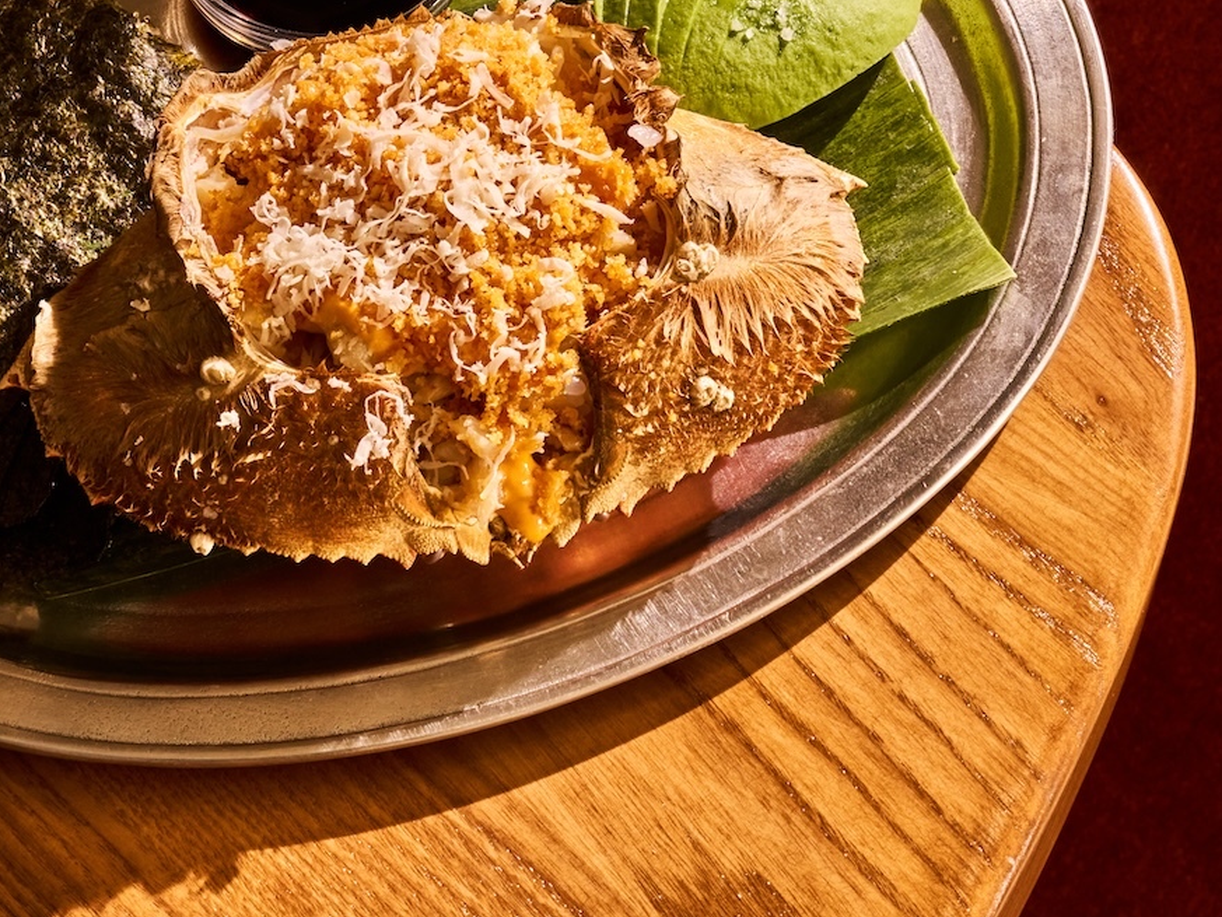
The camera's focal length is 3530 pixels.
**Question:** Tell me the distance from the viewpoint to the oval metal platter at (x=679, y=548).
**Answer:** 77.3 centimeters

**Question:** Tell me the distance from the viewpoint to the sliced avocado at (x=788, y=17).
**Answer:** 78.7 centimeters

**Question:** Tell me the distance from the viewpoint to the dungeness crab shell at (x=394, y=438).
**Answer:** 71.6 centimeters

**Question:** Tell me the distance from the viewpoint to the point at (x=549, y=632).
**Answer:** 76.4 centimeters

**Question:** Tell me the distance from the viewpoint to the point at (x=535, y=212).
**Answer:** 73.0 centimeters

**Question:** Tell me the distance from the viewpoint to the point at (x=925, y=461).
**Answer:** 77.6 centimeters

